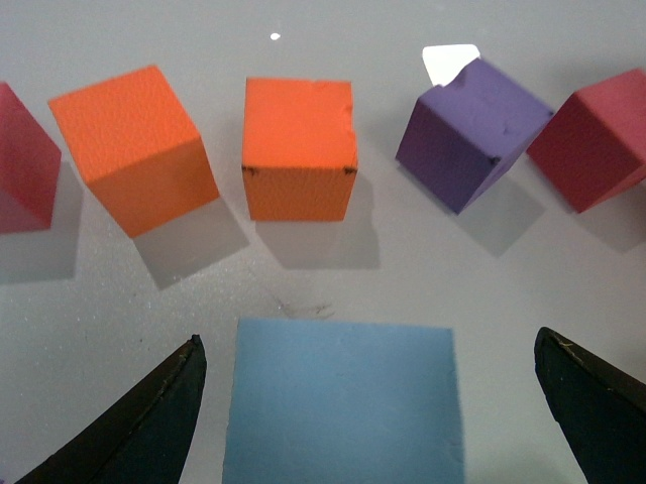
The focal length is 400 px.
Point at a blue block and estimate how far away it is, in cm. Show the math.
Position in the image: (339, 402)
Opposite edges: (232, 401), (458, 401)
Apparent size = 458 − 232 = 226 px
Actual size ≈ 5.8 cm
Depth = focal length × actual size / apparent size = 400 × 5.8 / 226 = 10.3 cm
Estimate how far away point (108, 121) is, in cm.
19.8
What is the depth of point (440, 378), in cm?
10.6
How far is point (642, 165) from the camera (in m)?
0.224
